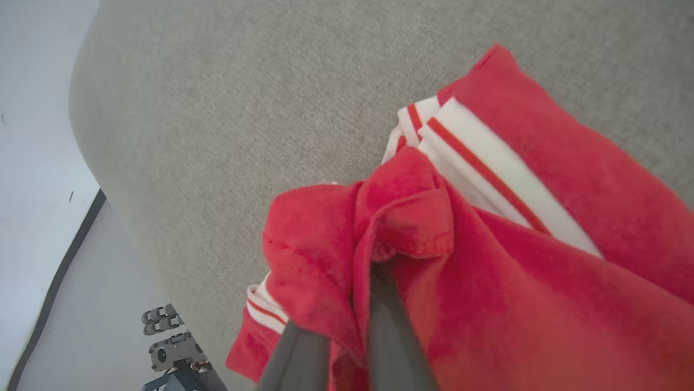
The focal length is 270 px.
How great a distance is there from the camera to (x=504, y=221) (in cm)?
10.6

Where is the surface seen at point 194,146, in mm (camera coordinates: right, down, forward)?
(-110, -35, 194)

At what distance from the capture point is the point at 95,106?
274mm

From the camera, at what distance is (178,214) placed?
0.660 ft

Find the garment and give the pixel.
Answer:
(541,304)

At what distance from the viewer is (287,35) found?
16.7cm

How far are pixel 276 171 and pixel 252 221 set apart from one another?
3.5 centimetres

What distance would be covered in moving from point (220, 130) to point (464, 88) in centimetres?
15.3

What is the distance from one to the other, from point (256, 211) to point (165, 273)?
0.12 meters

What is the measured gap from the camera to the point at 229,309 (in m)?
0.18

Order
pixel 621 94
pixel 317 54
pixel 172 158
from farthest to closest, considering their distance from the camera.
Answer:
1. pixel 172 158
2. pixel 317 54
3. pixel 621 94

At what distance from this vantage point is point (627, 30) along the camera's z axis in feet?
0.34

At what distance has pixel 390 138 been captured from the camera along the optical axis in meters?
0.13

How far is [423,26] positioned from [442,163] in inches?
2.98

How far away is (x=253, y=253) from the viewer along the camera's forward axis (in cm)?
16.6

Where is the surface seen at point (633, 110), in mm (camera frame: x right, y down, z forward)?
(112, -33, 100)

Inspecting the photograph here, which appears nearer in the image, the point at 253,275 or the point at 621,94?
the point at 621,94

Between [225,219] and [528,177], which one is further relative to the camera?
[225,219]
